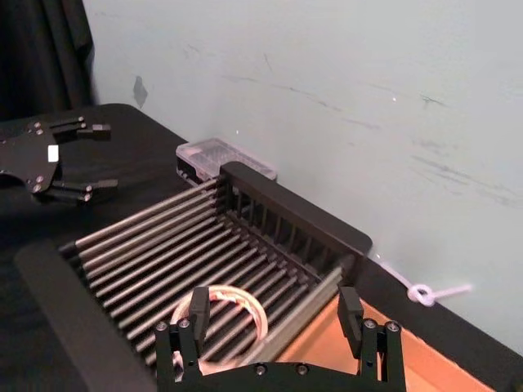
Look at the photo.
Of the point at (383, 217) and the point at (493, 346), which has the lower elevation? It's the point at (493, 346).
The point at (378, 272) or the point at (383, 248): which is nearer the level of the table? The point at (378, 272) is lower.
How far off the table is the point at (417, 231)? It's 7.5cm up.
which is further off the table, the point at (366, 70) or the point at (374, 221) It's the point at (366, 70).
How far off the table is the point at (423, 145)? Its height is 17.1cm.
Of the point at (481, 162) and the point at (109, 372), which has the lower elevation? It's the point at (109, 372).
